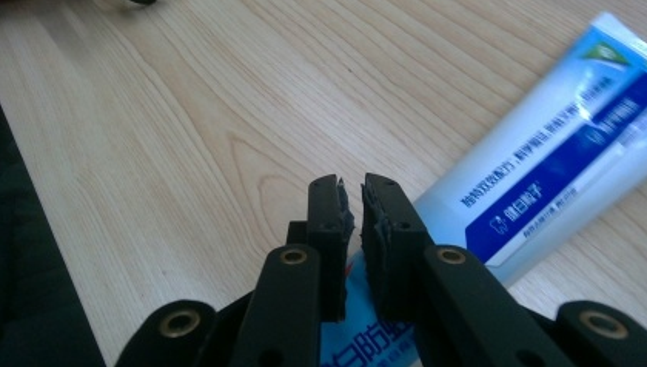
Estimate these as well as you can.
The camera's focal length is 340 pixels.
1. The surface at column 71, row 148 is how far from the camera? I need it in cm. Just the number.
18.9
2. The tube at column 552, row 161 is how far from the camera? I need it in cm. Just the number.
10.7
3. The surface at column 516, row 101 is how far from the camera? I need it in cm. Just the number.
14.6
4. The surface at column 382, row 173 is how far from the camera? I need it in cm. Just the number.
14.6
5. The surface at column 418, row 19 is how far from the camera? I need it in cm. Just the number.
17.2
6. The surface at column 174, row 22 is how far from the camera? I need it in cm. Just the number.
20.9
